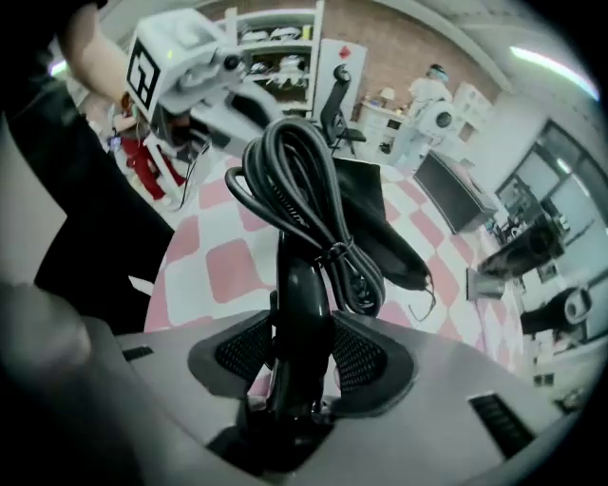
How far away does the surface at (267,270) sit from the point where this was shot?
1. 7 in
2. 12 in
=> 1.
Please determine how far apart the surface at (304,315) and the surface at (267,270) are.
1. 3 in
2. 4 in
=> 2.
Would you say the surface at (424,300) or the surface at (420,178) is farther from the camera?
1. the surface at (420,178)
2. the surface at (424,300)
=> 1.
Is it the surface at (203,236) or the surface at (405,130) that's farther from the camera?
1. the surface at (405,130)
2. the surface at (203,236)
=> 1.
So how far away from us is the surface at (419,172) in this picture?
1. 12 in
2. 18 in
=> 1.
From this vantage point, how far off is the surface at (304,315)?
1. 2 in
2. 1 in
3. 4 in
=> 3.
